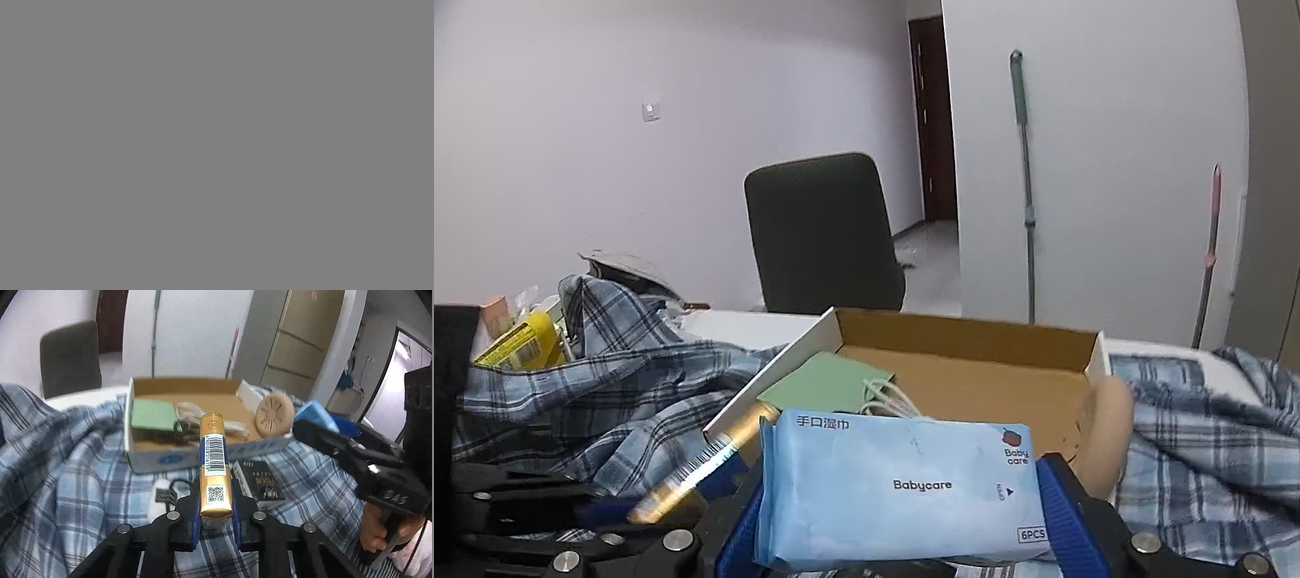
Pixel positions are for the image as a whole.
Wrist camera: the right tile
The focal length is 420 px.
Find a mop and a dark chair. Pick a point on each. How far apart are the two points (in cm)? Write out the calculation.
Mop: pixel (1019, 96), depth ≈ 107.4 cm
Dark chair: pixel (822, 234), depth ≈ 103.7 cm
Gap in the image plane ≈ 73.0 cm
Depth gap = 107.4 - 103.7 = 3.7 cm
Straight-line distance = √(gap in the image plane² + depth gap²) = √(73.0² + 3.7²) = 73.1 cm
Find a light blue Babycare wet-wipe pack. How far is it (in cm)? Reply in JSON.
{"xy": [896, 486], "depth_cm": 9.5}
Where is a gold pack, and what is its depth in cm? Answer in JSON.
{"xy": [692, 471], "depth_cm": 15.7}
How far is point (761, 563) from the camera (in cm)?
8.1
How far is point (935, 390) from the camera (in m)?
0.330
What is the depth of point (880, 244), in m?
1.137
